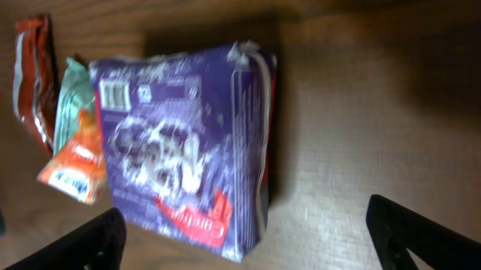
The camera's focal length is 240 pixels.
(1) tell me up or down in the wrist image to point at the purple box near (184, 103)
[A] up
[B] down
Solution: [A] up
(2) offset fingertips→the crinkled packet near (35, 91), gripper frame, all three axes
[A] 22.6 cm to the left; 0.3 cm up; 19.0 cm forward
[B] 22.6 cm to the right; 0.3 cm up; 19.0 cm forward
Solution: [A] 22.6 cm to the left; 0.3 cm up; 19.0 cm forward
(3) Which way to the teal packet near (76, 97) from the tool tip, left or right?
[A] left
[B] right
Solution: [A] left
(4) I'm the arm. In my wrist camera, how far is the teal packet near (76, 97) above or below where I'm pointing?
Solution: 0.9 cm up
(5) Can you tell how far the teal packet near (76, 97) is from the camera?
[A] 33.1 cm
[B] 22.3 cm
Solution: [B] 22.3 cm
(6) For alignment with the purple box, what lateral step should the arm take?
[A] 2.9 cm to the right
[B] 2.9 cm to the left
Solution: [B] 2.9 cm to the left
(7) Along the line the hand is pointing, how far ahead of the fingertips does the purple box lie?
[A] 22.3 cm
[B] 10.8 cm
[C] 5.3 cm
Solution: [C] 5.3 cm
